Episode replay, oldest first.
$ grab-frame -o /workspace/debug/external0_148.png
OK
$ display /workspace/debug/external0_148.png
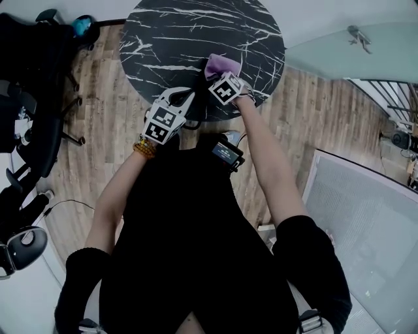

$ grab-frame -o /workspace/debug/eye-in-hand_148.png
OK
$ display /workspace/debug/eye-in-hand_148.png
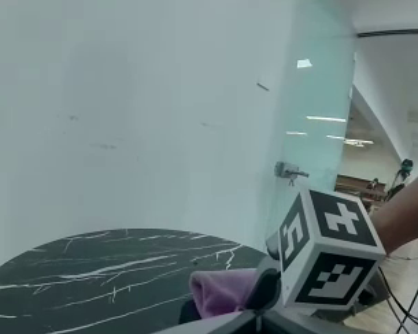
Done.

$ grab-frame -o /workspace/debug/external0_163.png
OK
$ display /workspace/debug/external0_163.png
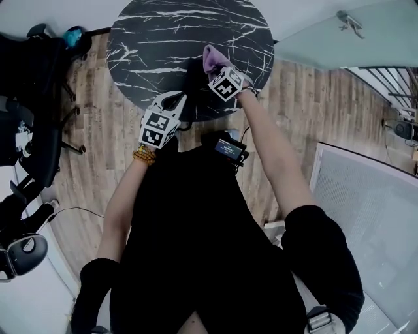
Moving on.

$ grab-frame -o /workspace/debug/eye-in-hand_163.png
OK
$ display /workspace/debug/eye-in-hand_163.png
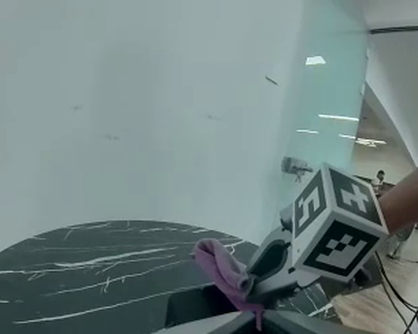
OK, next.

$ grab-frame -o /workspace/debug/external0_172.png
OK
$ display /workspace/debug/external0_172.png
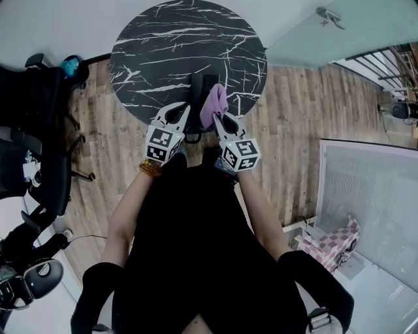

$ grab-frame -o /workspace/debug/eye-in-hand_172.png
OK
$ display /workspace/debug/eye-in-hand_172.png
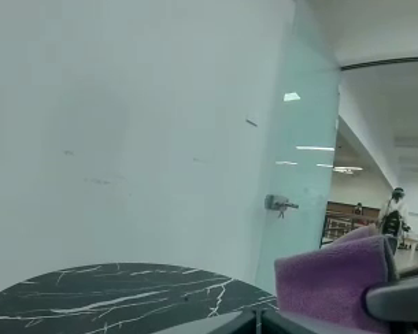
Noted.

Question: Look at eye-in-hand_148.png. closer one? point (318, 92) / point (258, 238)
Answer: That's point (258, 238).

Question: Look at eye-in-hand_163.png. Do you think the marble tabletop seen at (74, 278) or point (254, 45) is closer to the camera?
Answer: Pretty sure it's the marble tabletop seen at (74, 278).

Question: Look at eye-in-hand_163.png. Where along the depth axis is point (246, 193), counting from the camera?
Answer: Depth: 1011 mm.

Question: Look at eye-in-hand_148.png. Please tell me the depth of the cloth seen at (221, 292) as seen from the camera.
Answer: Close to 238 mm.

